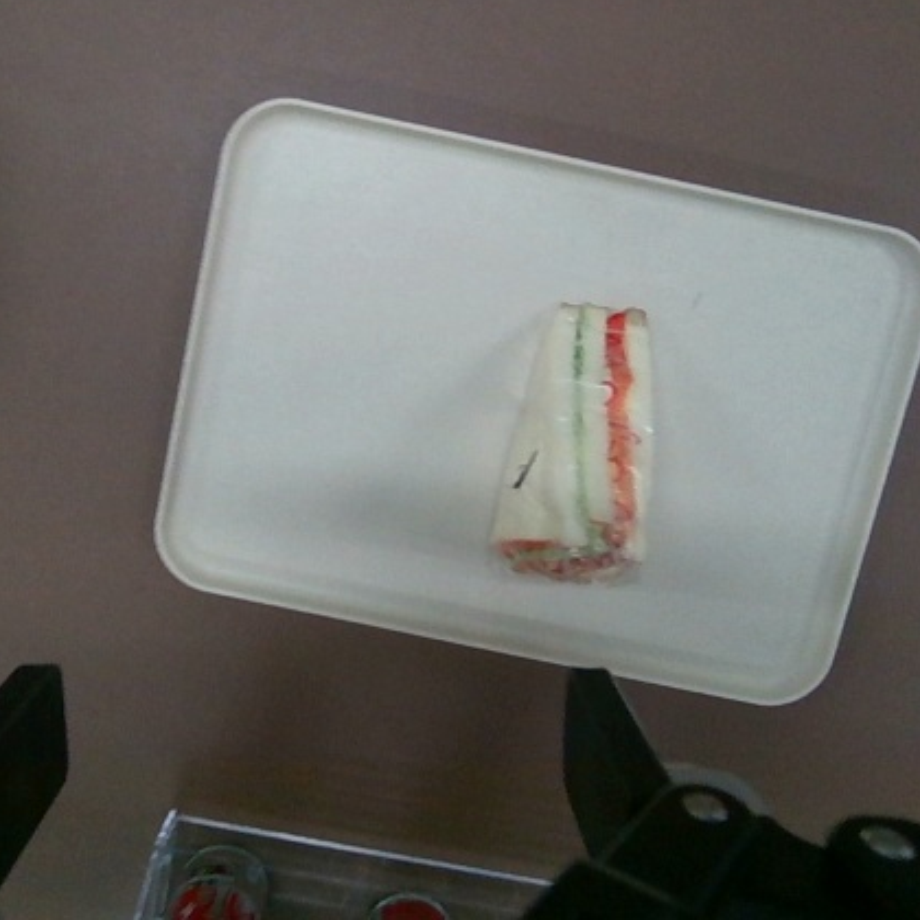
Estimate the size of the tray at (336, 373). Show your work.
Real size ≈ 38.2 cm
Opposite edges: (189, 333), (886, 476)
Size in pixels = √((886 - 189)² + (476 - 333)²) = 712 px
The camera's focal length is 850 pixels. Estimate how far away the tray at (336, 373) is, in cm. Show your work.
Distance = focal length · real size / size in pixels = 850 · 38.2 / 712 = 45.6 cm
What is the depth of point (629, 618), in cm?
46.7
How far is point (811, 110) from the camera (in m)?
0.432
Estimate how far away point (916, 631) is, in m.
0.465
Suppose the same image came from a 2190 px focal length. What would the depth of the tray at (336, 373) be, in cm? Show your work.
Distance = focal length · real size / size in pixels = 2190 · 38.2 / 712 = 117.5 cm
